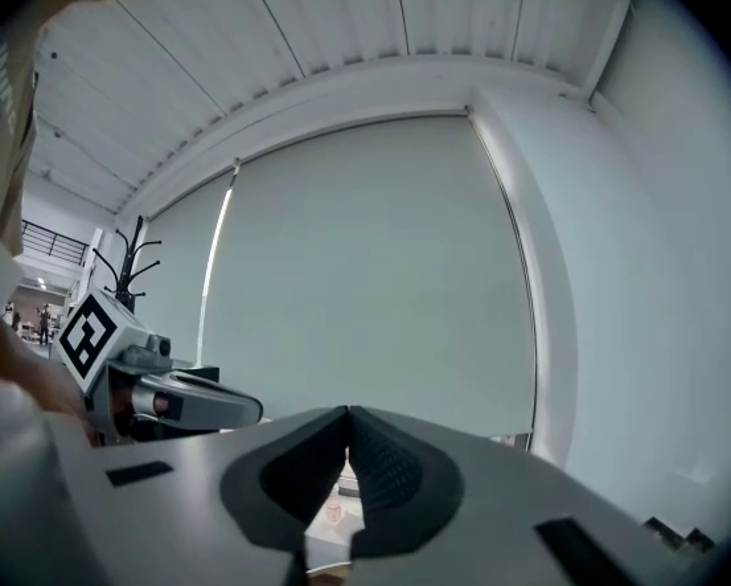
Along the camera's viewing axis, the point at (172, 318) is 43.2in out.
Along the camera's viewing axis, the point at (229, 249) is 42.6in out.
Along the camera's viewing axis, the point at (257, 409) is 5.2in out.
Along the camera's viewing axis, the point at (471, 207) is 33.6in out.
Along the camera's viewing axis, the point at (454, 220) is 33.5in out.
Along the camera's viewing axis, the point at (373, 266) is 34.0in out.
